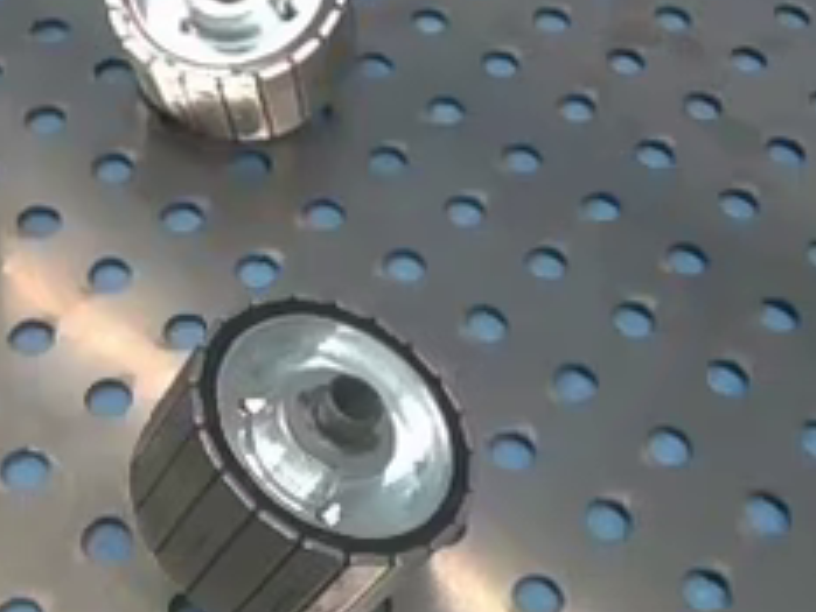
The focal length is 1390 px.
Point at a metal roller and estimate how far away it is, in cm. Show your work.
Pixel: (306, 463)
Edges: (174, 576), (419, 362)
Apparent size = sqrt((419 - 174)^2 + (576 - 362)^2) = 325 px
True size: about 4.3 cm
Distance = focal length * true size / apparent size = 1390 * 4.3 / 325 = 18.4 cm
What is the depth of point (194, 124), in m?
0.246
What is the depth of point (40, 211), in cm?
23.5
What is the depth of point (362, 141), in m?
0.250
